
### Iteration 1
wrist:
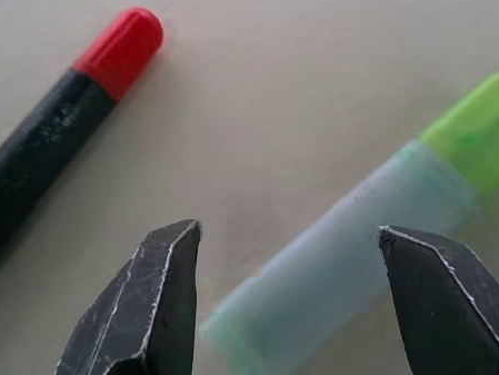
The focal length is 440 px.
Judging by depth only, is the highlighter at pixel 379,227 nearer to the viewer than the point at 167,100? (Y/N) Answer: Y.

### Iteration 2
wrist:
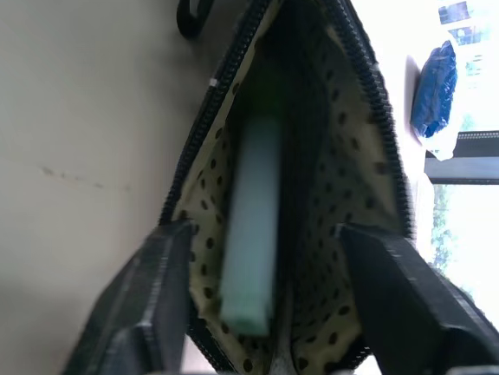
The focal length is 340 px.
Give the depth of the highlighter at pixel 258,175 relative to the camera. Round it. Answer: About 13 centimeters.
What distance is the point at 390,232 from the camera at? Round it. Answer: About 9 centimeters.
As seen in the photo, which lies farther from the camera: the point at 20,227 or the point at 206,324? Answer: The point at 206,324.
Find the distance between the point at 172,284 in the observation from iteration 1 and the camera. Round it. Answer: About 7 centimeters.
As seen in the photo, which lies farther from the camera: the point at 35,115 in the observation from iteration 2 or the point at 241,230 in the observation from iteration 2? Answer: The point at 241,230 in the observation from iteration 2.
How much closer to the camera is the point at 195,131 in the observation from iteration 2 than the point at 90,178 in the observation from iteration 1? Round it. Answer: 3 centimeters.
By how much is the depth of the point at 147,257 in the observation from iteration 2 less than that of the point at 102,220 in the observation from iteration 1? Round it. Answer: 5 centimeters.
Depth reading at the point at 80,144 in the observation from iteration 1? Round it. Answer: About 13 centimeters.
